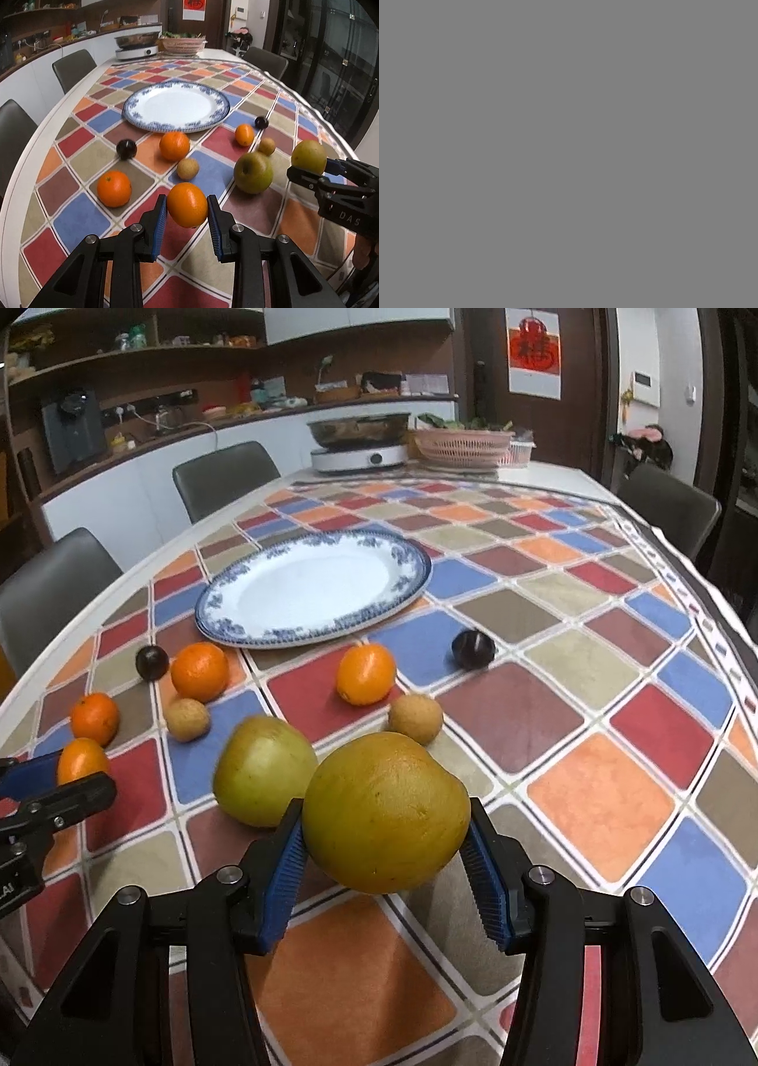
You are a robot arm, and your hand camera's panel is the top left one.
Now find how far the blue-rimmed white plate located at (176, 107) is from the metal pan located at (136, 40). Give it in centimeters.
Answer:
61.7
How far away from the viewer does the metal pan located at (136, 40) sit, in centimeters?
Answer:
59.8
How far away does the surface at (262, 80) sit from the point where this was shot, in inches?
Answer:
20.5
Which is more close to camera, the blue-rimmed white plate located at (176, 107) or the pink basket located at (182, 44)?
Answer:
blue-rimmed white plate
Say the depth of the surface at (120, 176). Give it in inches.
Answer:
6.0
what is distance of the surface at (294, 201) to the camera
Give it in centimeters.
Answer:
16.9
